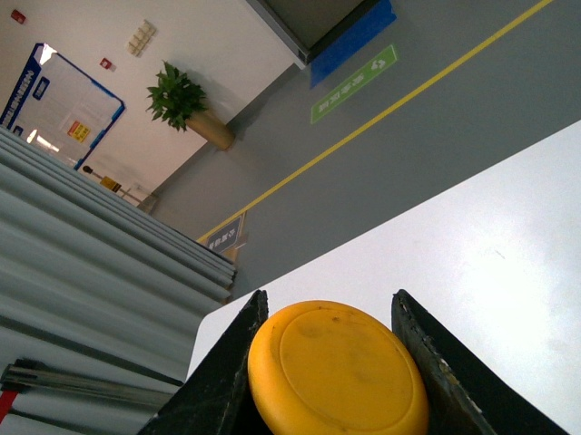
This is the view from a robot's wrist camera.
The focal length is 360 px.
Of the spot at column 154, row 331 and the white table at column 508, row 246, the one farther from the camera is the spot at column 154, row 331.
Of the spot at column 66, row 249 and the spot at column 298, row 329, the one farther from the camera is the spot at column 66, row 249.
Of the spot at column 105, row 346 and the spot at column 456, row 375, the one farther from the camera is the spot at column 105, row 346.
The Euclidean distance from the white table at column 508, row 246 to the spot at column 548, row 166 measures 106 mm.
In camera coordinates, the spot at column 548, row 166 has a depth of 404 mm.
